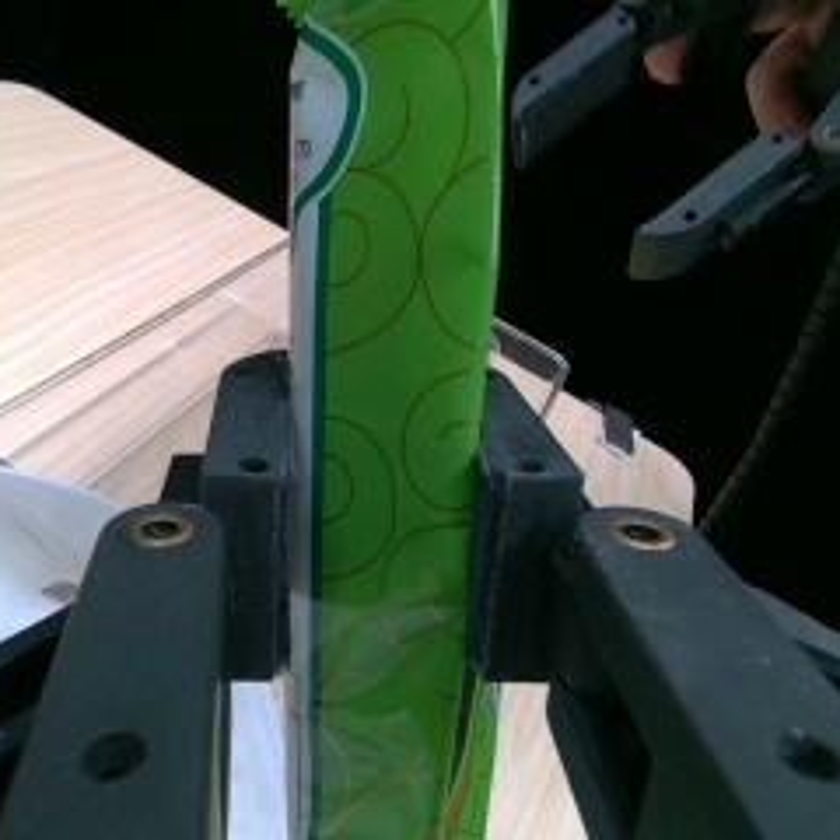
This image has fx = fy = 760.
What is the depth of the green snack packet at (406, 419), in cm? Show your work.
True size: about 2.0 cm
Endpoints: (300, 419), (479, 420)
Size in pixels = sqrt((479 - 300)^2 + (420 - 419)^2) = 179 px
Depth = focal length * true size / size in pixels = 760 * 2.0 / 179 = 8.5 cm
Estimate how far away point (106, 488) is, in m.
0.334
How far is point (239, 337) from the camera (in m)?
0.451
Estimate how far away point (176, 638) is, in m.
0.062
